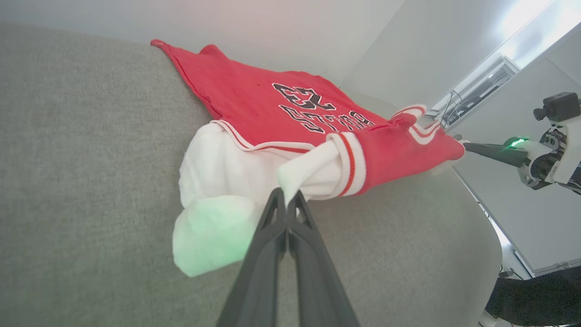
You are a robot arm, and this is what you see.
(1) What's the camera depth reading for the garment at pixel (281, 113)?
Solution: 12.1 in.
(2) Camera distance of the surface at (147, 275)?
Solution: 5.7 in.
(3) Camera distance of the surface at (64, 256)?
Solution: 5.2 in.
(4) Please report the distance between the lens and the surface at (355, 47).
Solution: 21.8 in.
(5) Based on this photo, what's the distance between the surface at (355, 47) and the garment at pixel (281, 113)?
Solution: 14.6 in.
